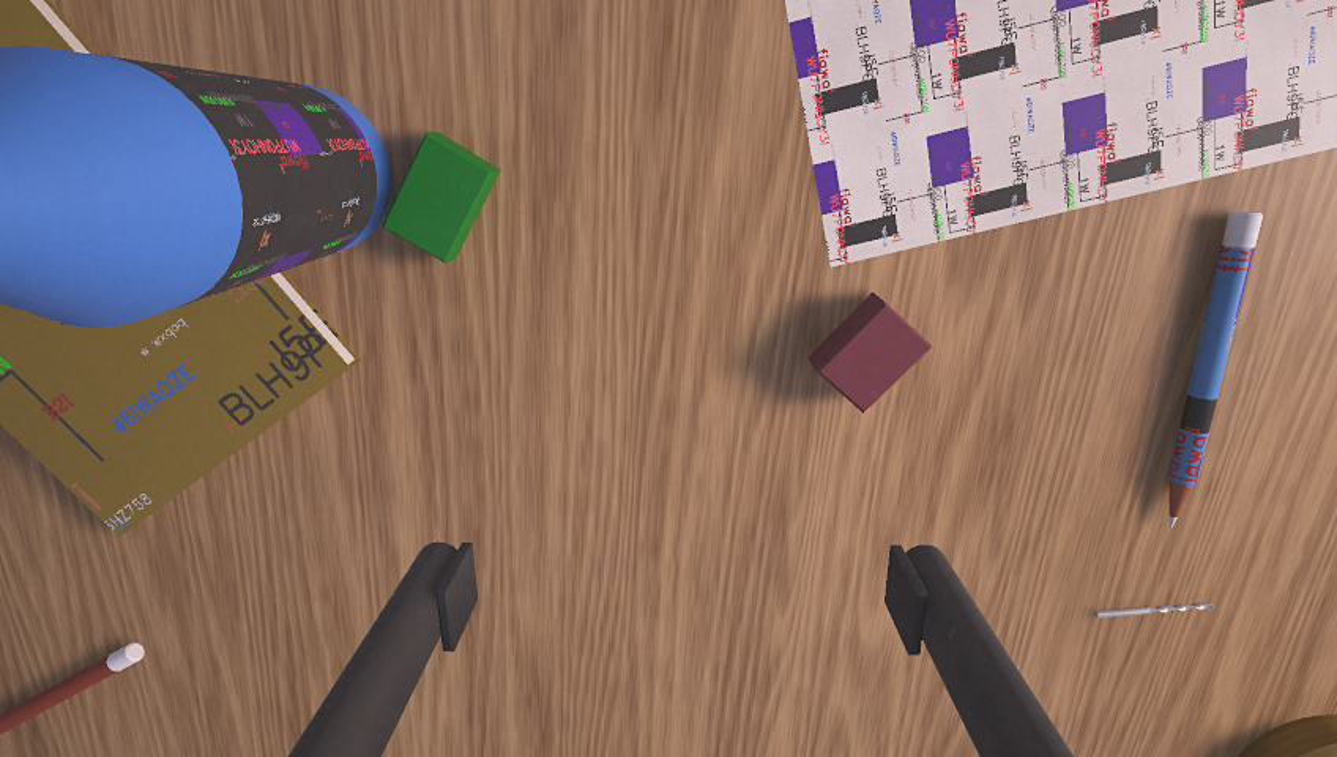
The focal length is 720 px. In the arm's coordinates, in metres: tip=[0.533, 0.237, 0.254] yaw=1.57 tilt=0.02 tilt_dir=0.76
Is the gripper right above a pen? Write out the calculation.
Pen: at (1211, 354)
Spot straight below the gripper: (676, 341)
Error right in the image ≈ 0.222 m
Error up in the image ≈ -0.003 m
Image right, in the arm's axes = (cos(yaw), sin(yaw)) = (cos(1.57), sin(1.57)) = (0.001, 1.000)
Image up, in the arm's axes = (-sin(yaw), cos(yaw)) = (-1.000, 0.001)
Move = error right * image right + error up * image up = 0.222 * (0.001, 1.000) + (-0.003) * (-1.000, 0.001) = (0.003, 0.222) m
Target = tip + move = (0.533, 0.237) + (0.003, 0.222) = (0.536, 0.459) m
Distance to move = sqrt(0.003^2 + 0.222^2) = 0.222 m
Lined up (within 0.02 m)? 0.222 >= 0.02, so no
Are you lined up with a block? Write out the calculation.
Block: at (869, 352)
Spot straight below the gripper: (676, 341)
Error right in the image ≈ 0.077 m
Error up in the image ≈ 0.001 m
Image right, in the arm's axes = (cos(yaw), sin(yaw)) = (cos(1.57), sin(1.57)) = (0.001, 1.000)
Image up, in the arm's axes = (-sin(yaw), cos(yaw)) = (-1.000, 0.001)
Move = error right * image right + error up * image up = 0.077 * (0.001, 1.000) + 0.001 * (-1.000, 0.001) = (-0.001, 0.077) m
Target = tip + move = (0.533, 0.237) + (-0.001, 0.077) = (0.532, 0.314) m
Distance to move = sqrt((-0.001)^2 + 0.077^2) = 0.077 m
Lined up (within 0.02 m)? 0.077 >= 0.02, so no
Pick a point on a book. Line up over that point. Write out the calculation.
Book: at (155, 372)
Spot straight below the gripper: (676, 341)
Error right in the image ≈ -0.218 m
Error up in the image ≈ -0.009 m
Image right, in the arm's axes = (cos(yaw), sin(yaw)) = (cos(1.57), sin(1.57)) = (0.001, 1.000)
Image up, in the arm's axes = (-sin(yaw), cos(yaw)) = (-1.000, 0.001)
Move = error right * image right + error up * image up = -0.218 * (0.001, 1.000) + (-0.009) * (-1.000, 0.001) = (0.009, -0.218) m
Target = tip + move = (0.533, 0.237) + (0.009, -0.218) = (0.542, 0.019) m
Distance to move = sqrt(0.009^2 + (-0.218)^2) = 0.218 m
Already lined up (within 0.02 m)? 0.218 >= 0.02, so no
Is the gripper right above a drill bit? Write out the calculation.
Drill bit: at (1148, 609)
Spot straight below the gripper: (676, 341)
Error right in the image ≈ 0.226 m
Error up in the image ≈ -0.133 m
Image right, in the arm's axes = (cos(yaw), sin(yaw)) = (cos(1.57), sin(1.57)) = (0.001, 1.000)
Image up, in the arm's axes = (-sin(yaw), cos(yaw)) = (-1.000, 0.001)
Move = error right * image right + error up * image up = 0.226 * (0.001, 1.000) + (-0.133) * (-1.000, 0.001) = (0.133, 0.226) m
Target = tip + move = (0.533, 0.237) + (0.133, 0.226) = (0.666, 0.463) m
Distance to move = sqrt(0.133^2 + 0.226^2) = 0.262 m
Lined up (within 0.02 m)? 0.262 >= 0.02, so no
